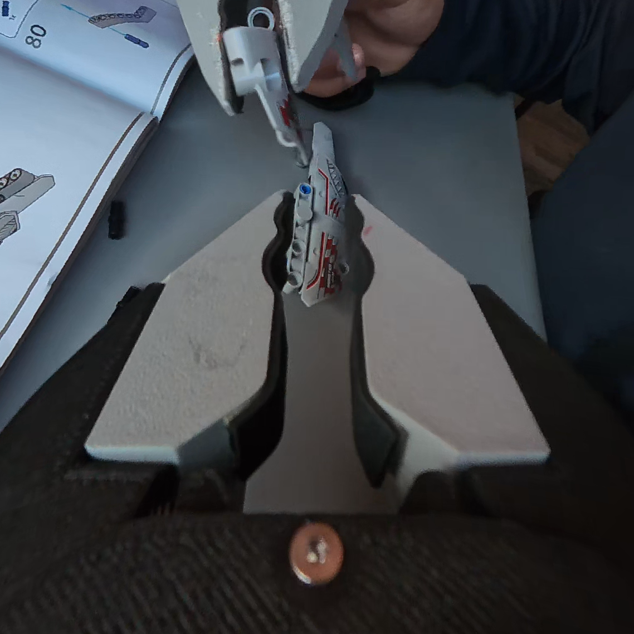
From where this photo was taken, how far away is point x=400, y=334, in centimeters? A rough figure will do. I'd say 8cm.
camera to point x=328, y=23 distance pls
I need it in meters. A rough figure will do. Approximately 0.12m.
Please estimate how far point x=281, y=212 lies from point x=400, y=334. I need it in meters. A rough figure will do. Straight line: 0.05m.
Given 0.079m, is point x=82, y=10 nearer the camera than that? No.
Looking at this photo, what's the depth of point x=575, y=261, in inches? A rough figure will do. 10in, roughly.
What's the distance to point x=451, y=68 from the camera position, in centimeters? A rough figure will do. 29cm, roughly.
